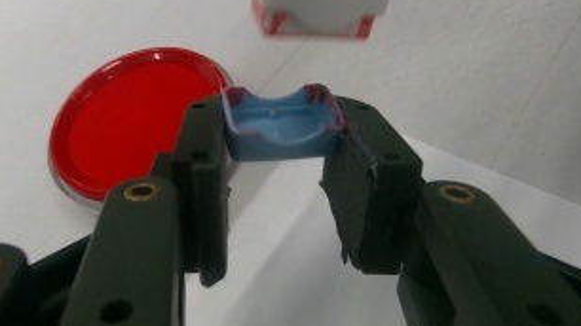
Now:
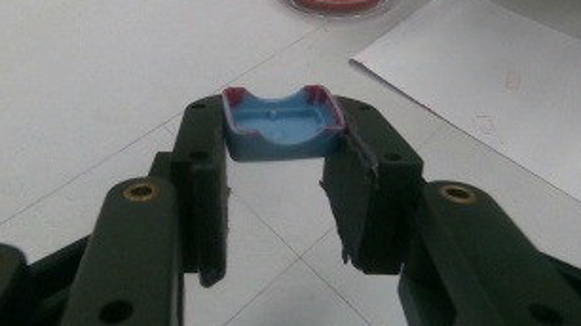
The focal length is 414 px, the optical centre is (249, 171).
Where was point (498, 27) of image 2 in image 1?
hidden
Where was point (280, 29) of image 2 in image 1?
hidden
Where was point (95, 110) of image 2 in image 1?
out of view
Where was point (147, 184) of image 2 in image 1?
on the gripper
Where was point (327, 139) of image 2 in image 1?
on the gripper
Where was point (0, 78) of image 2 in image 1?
out of view
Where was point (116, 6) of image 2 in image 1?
out of view
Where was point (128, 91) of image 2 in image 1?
out of view
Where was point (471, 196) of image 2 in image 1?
on the gripper
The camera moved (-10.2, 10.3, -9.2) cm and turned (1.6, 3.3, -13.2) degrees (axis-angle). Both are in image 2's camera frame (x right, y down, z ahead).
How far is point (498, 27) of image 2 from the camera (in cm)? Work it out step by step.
Same point in image 1: hidden, so can't triangulate
Depth ≈ 23.7 cm
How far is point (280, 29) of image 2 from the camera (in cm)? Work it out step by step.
Same point in image 1: hidden, so can't triangulate
Depth ≈ 24.0 cm
